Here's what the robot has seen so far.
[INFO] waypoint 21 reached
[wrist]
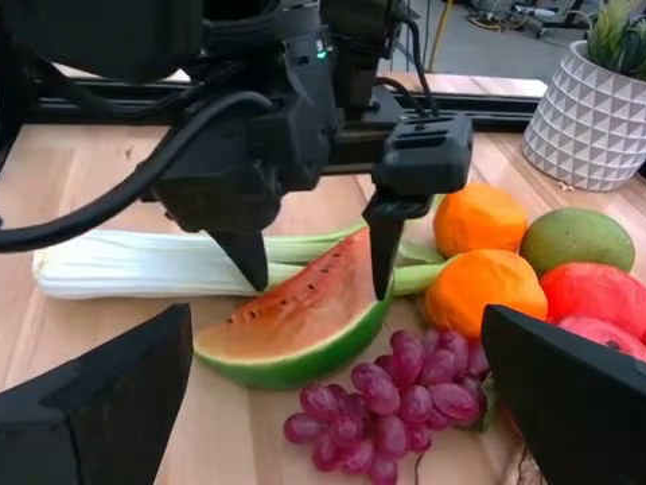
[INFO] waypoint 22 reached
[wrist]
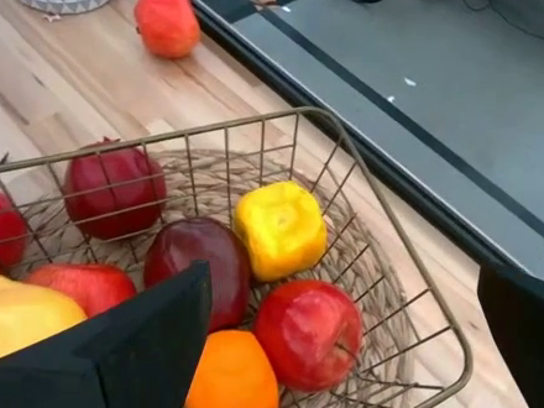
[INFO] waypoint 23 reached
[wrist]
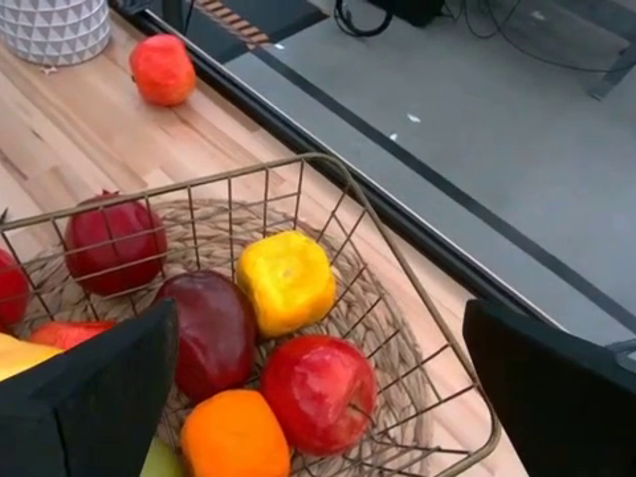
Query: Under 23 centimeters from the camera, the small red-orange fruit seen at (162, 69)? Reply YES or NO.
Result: NO.
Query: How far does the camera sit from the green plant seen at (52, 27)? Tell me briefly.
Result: 46.1 centimeters from the camera.
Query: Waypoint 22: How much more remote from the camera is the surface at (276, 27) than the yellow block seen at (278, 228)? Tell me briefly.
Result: Estimated 152.7 centimeters.
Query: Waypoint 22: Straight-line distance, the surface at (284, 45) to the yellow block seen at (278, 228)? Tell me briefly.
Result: I'd say 164.2 centimeters.
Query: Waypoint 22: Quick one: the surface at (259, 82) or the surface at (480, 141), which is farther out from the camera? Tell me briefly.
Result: It's the surface at (480, 141).
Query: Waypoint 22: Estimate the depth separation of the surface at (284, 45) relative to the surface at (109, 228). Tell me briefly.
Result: The surface at (284, 45) is farther by 145.6 centimeters.
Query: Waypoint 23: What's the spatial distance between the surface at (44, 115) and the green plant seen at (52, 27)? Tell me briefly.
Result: My estimate is 10.1 centimeters.
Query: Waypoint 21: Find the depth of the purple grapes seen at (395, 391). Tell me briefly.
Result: Maybe 22.7 centimeters.
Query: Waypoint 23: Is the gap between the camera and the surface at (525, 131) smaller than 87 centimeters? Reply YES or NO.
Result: NO.
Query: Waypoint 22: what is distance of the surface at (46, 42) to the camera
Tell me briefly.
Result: 49.9 centimeters from the camera.
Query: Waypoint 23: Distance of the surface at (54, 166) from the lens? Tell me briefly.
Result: The depth is 42.5 centimeters.
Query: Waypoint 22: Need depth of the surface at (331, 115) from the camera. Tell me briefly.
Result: The depth is 31.3 centimeters.
